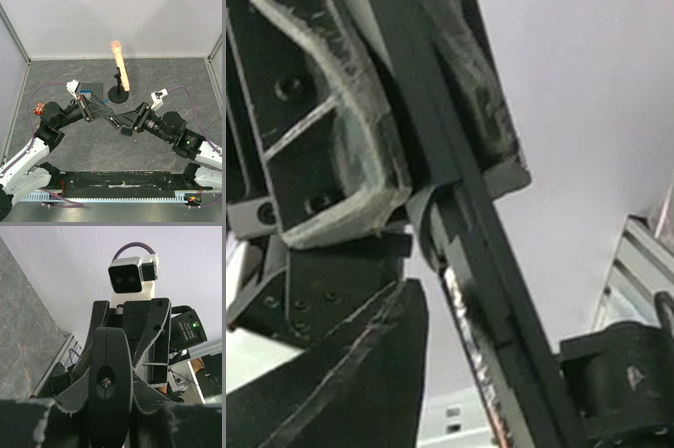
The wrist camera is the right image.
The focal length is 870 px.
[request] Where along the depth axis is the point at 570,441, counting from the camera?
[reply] 14 cm
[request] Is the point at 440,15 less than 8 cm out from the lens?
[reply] no
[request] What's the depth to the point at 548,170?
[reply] 78 cm
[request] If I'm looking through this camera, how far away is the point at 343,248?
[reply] 34 cm
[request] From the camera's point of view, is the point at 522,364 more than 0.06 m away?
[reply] yes
